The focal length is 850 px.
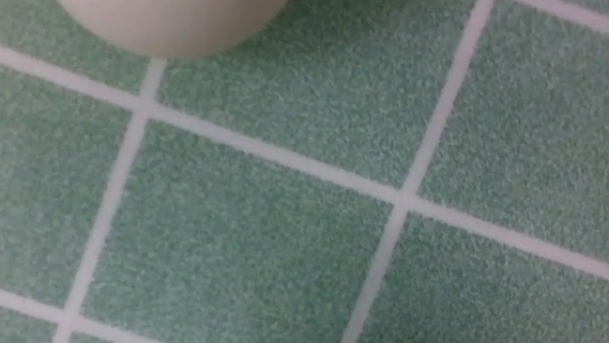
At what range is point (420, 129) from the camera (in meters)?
0.140

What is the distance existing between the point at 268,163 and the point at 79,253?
35 millimetres

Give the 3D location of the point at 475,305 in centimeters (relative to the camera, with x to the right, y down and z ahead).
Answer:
(2.9, 2.3, 14.4)

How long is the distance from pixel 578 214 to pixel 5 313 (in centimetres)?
9.7

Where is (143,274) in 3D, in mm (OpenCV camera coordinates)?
(-27, 17, 140)

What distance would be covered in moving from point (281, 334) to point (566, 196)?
0.174 feet

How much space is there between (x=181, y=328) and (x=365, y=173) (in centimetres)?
4.0

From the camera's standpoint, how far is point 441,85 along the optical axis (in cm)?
13.9

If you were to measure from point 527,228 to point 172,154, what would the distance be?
0.060 m

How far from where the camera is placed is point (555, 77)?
0.460 ft

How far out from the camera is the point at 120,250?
14.0 cm

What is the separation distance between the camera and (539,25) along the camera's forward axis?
0.139m

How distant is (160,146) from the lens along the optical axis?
138 mm

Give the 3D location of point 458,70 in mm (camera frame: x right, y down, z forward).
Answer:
(25, -16, 139)

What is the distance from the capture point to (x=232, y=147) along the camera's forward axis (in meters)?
0.139

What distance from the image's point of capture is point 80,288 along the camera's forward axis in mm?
140

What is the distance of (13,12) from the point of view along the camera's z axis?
135 millimetres

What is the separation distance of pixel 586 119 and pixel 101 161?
3.12 inches
